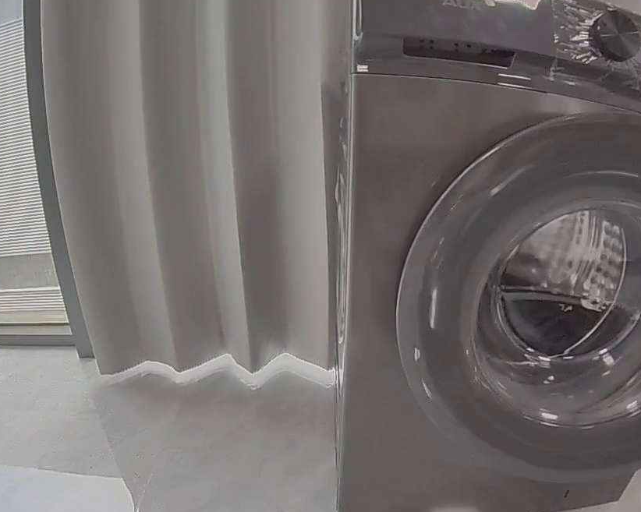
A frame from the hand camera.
How much extra distance from the camera does the surface at <139, 220> have compared with the surface at <46, 484>? Answer in meters. Reply in plain English.
=> by 0.302m
For this image, is the surface at <379, 317> less than 0.2m away from the camera? Return a boolean.
=> False
How far away from the viewer does the surface at <3, 272> sit? Answer in meters. Reply in plain English.
=> I'd say 1.238m.
